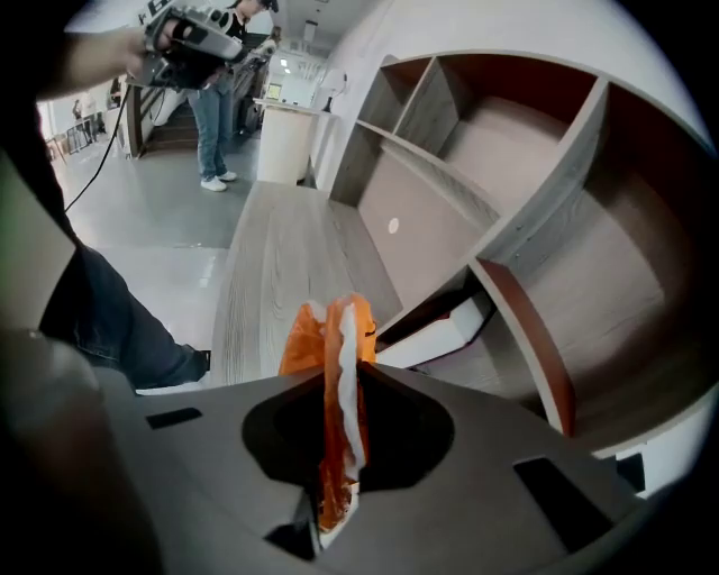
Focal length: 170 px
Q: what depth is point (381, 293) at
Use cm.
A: 47.4 centimetres
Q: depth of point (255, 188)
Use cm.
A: 56.0 centimetres
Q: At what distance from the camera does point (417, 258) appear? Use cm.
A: 43.0 centimetres
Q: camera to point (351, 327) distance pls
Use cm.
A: 10.2 centimetres
